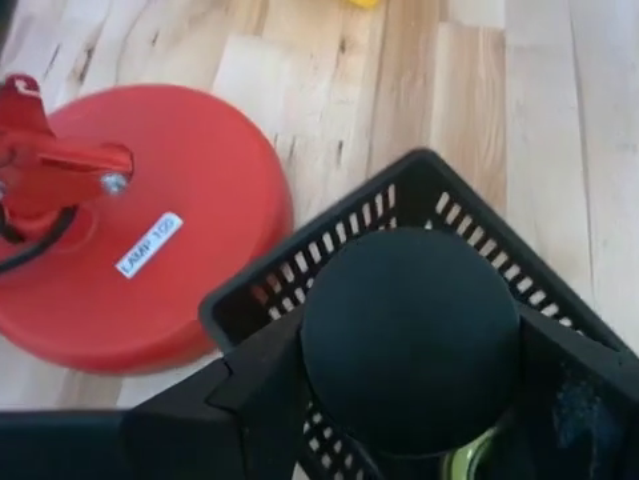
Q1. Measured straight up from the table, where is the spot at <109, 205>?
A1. It's 2.8 cm up.

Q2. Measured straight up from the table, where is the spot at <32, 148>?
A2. It's 8.5 cm up.

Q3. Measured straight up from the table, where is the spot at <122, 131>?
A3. Its height is 2.7 cm.

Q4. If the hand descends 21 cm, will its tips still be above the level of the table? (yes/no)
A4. no

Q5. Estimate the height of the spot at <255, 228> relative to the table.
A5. It's 2.6 cm up.

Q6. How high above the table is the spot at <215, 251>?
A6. It's 2.7 cm up.

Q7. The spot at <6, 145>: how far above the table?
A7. It's 9.2 cm up.

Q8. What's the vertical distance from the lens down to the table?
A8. It's 20.8 cm up.

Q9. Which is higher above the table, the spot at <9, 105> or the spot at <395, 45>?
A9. It's the spot at <9, 105>.

